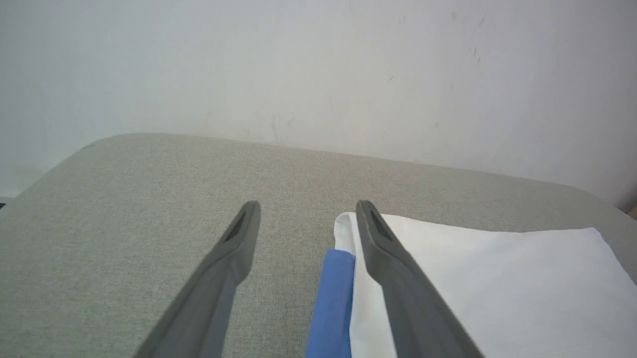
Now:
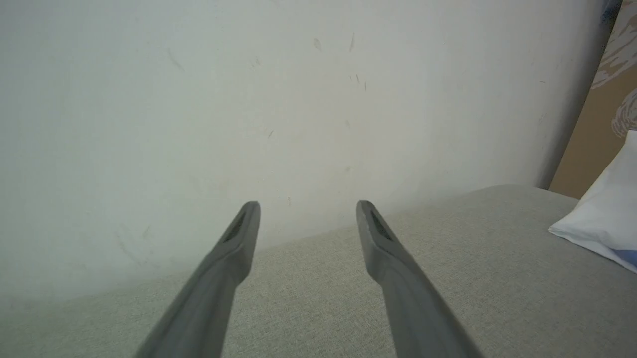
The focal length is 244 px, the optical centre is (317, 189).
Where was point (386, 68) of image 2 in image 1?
[502, 48]
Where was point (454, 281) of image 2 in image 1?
[487, 201]
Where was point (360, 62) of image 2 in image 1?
[482, 38]
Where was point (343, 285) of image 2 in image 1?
[416, 179]
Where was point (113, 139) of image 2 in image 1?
[296, 54]
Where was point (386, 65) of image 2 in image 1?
[504, 46]
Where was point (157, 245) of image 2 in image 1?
[291, 134]
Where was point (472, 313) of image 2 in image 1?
[490, 214]
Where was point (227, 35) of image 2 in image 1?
out of view
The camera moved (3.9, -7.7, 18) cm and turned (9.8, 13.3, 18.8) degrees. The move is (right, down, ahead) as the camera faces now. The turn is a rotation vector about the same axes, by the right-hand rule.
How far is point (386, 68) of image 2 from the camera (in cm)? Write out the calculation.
Match in image 1: (502, 48)
Lens distortion: too large to triangulate
Depth by eye ≈ 43.7 cm
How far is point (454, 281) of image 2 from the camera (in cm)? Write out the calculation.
Match in image 1: (487, 201)
Lens distortion: small
With the camera's turn undone = (487, 201) rotated by (-9.8, -13.3, -18.8) degrees = (417, 198)
Parallax in y = 198 - 281 = -83 px
Pixels from centre = 198 - 189 = 9 px
Depth = (focal length × move down - pixels from centre × move ahead) / parallax = (244 × (-7.7) - 9 × 18) / (-83) = (-1878.8 - 162) / (-83) = -2040.8 / (-83) = 24.6 cm
